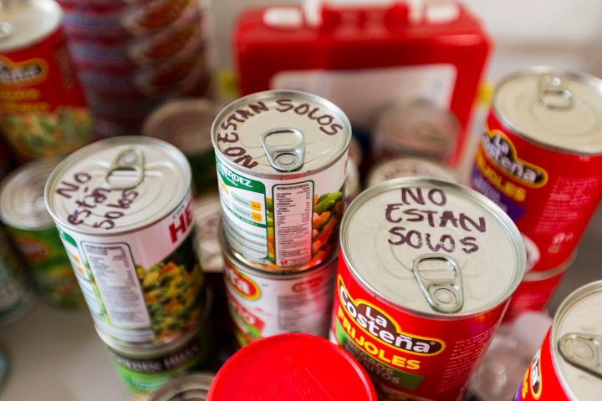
> depth of the point at (x=272, y=137)
Give it in mm. No need to be exact. Tell me briefly.
Somewhere near 403mm.
> From the camera, how far is the silver metal can rim near (x=461, y=190) (mm)? No need to be exact. Tell me briefly.
It's roughly 417mm from the lens.
> How far away from the viewer does the can lid near (x=432, y=246) sit (mm)? No need to be exact. Tell me briefly.
390mm from the camera.
